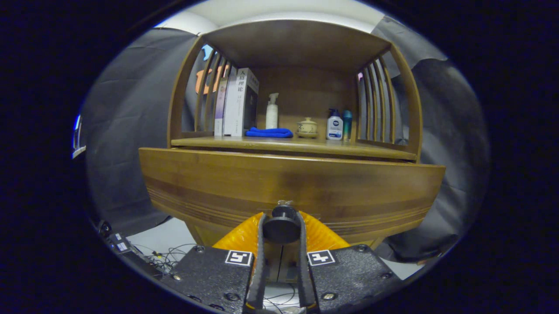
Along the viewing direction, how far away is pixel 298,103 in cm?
60.3
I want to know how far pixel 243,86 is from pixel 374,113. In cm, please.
44.7
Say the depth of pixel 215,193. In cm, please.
15.3
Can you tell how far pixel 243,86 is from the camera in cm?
38.2
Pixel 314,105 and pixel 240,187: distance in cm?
58.4
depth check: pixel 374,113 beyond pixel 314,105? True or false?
false
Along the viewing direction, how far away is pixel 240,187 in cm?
14.8
